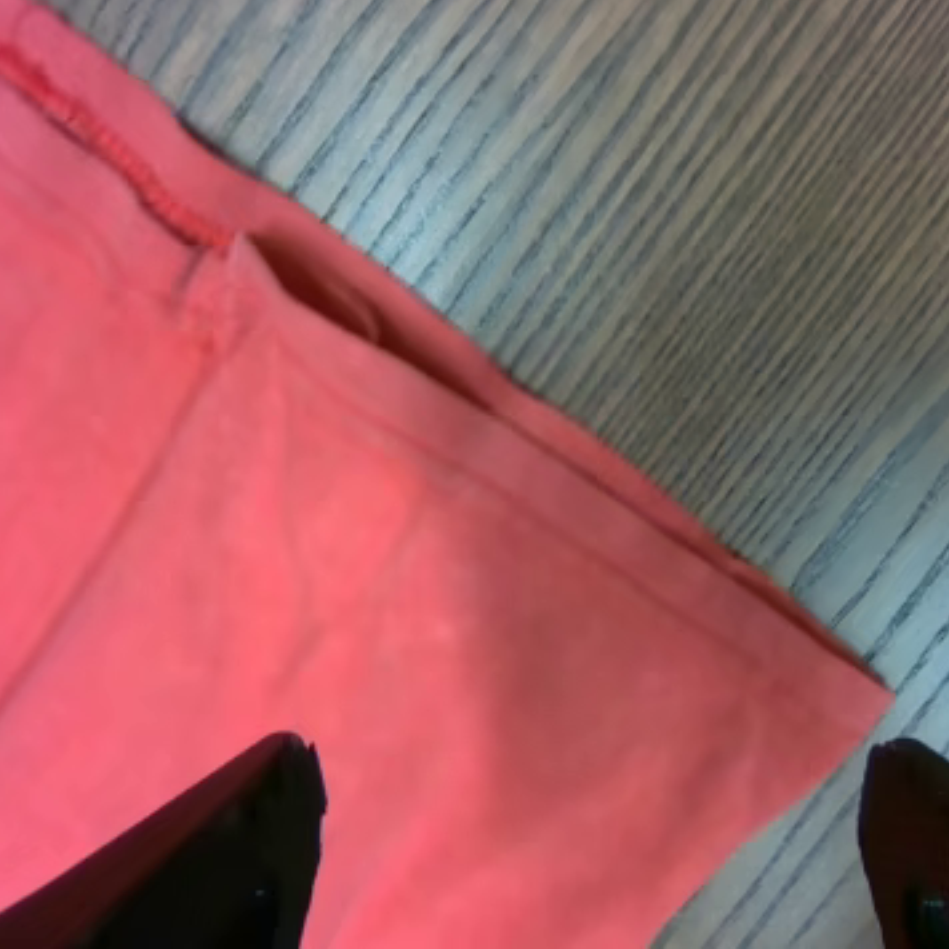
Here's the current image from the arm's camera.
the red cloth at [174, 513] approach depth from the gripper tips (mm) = 96
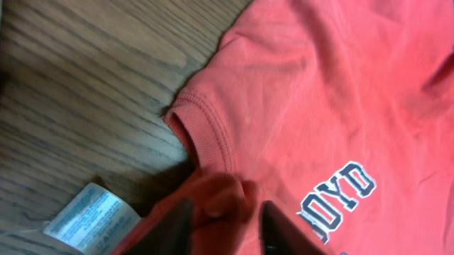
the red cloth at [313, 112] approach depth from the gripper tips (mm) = 100
